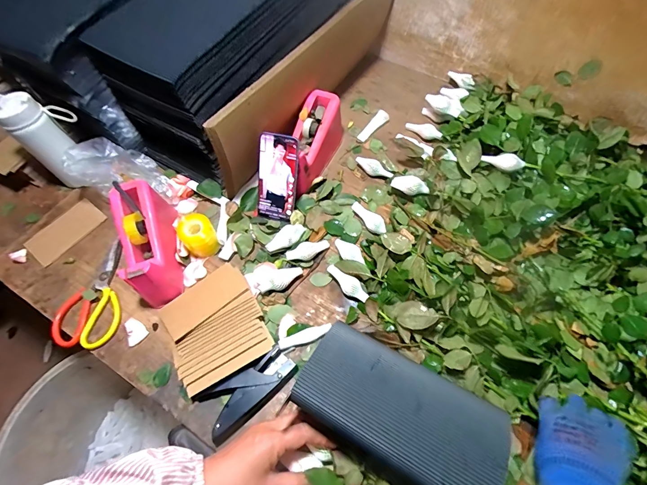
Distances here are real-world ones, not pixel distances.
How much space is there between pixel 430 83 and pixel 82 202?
856mm

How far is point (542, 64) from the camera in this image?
74.4 centimetres

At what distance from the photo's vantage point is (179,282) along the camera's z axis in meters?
0.60

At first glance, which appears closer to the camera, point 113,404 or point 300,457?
point 300,457

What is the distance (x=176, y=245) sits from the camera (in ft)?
2.08

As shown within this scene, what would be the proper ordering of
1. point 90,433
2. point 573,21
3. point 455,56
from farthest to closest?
point 90,433
point 455,56
point 573,21

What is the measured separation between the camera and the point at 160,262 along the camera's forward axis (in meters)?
0.58

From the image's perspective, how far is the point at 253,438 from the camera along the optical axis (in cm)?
39.6

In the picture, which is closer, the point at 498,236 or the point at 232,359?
the point at 232,359

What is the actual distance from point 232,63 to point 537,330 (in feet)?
2.19

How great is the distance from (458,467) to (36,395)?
1163mm

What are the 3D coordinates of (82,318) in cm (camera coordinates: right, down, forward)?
(-41.6, 13.2, 59.7)

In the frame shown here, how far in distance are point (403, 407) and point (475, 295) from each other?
268mm

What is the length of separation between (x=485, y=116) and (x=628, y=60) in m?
0.28

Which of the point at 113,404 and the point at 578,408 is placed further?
the point at 113,404

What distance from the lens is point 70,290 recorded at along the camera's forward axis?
24.77 inches

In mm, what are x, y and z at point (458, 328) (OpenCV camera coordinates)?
(217, 138, 554)

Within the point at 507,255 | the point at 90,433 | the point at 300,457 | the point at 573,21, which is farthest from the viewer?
the point at 90,433

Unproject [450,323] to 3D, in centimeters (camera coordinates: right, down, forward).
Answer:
(20.2, 12.9, 54.8)

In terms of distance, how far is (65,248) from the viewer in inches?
26.64

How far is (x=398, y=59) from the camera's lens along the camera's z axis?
897mm

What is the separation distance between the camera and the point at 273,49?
26.75 inches

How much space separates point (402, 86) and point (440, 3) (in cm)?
18.4
